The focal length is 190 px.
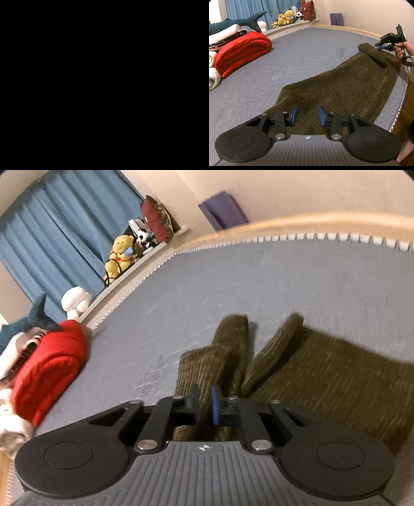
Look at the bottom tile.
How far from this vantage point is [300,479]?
39mm

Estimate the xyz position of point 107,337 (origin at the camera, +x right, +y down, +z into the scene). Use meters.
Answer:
(-0.471, -0.036, 0.852)

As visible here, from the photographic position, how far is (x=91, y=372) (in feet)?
2.196

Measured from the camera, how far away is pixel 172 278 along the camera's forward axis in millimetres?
848

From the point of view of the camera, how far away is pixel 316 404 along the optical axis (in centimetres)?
16.9

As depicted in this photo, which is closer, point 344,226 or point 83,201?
point 344,226

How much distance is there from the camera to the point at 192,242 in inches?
42.49

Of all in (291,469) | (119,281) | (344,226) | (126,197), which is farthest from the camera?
(126,197)

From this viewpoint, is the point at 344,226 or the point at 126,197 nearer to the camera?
the point at 344,226

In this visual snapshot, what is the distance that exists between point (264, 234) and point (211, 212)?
0.607 meters

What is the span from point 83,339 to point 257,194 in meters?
1.295

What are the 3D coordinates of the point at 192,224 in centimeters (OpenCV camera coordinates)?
(-9.5, -88.5, 122.6)

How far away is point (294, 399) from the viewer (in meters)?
0.185

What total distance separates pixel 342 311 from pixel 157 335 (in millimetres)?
443

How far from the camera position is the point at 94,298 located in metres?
1.385

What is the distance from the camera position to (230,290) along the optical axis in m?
0.446

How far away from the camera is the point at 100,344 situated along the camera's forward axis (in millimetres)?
864

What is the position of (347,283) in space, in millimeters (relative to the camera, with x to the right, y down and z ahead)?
(236, -102, 244)

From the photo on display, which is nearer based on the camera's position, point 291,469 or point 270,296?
point 291,469

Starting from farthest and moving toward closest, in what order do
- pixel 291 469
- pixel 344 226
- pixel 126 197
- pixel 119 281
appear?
1. pixel 126 197
2. pixel 119 281
3. pixel 344 226
4. pixel 291 469

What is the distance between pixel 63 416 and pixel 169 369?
58.8cm

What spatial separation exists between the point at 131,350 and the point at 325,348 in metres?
0.507

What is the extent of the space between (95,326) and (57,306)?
2.738 feet
